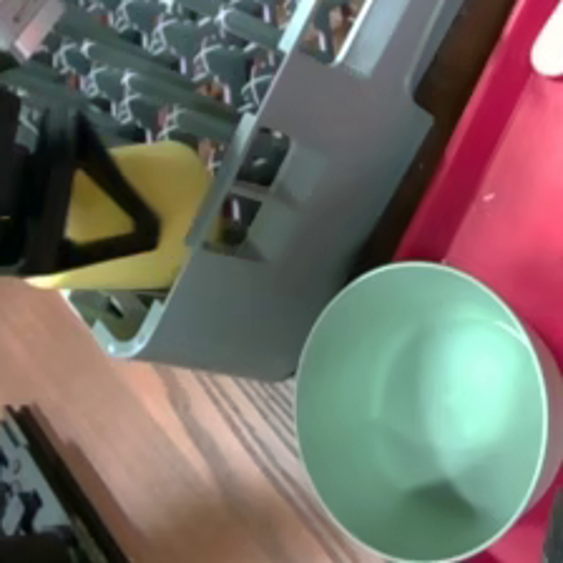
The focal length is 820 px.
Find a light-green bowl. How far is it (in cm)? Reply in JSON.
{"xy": [428, 375], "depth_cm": 36.9}
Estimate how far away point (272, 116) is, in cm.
34.7
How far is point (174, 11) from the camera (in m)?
0.54
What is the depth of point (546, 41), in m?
0.35
